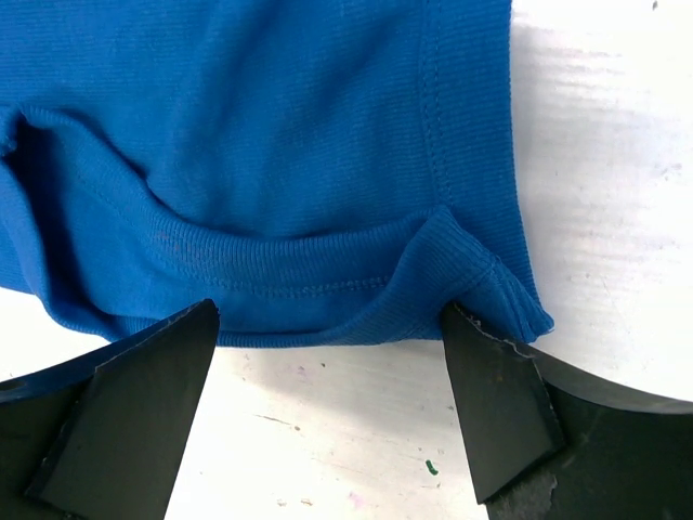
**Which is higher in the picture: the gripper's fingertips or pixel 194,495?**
The gripper's fingertips are higher in the picture.

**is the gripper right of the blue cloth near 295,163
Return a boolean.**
True

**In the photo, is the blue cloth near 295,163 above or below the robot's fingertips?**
In the photo, the blue cloth near 295,163 is above the robot's fingertips.

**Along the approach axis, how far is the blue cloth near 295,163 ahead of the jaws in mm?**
The blue cloth near 295,163: 34 mm.

